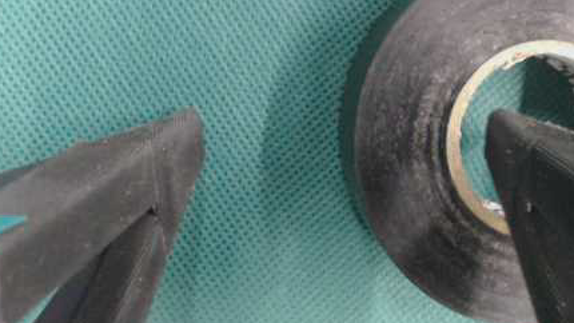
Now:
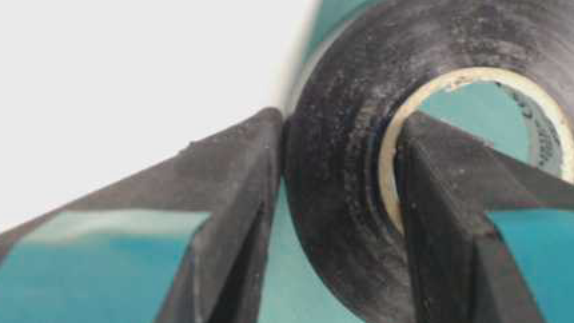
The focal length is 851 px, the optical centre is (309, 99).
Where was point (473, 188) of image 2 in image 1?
on the gripper
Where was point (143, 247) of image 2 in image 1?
on the gripper
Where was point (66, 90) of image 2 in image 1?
out of view
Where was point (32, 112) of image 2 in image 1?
out of view
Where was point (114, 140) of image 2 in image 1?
out of view
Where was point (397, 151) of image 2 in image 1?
moved
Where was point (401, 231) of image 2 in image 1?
on the gripper
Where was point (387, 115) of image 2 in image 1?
moved
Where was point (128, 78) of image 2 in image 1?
out of view
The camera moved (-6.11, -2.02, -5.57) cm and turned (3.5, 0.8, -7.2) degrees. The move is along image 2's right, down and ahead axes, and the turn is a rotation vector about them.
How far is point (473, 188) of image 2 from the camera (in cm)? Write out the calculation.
Same point in image 1: it moves with the camera, so can't triangulate
Depth by eye ≈ 8.7 cm
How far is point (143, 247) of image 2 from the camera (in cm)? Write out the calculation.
Same point in image 1: it moves with the camera, so can't triangulate
Depth by eye ≈ 6.9 cm
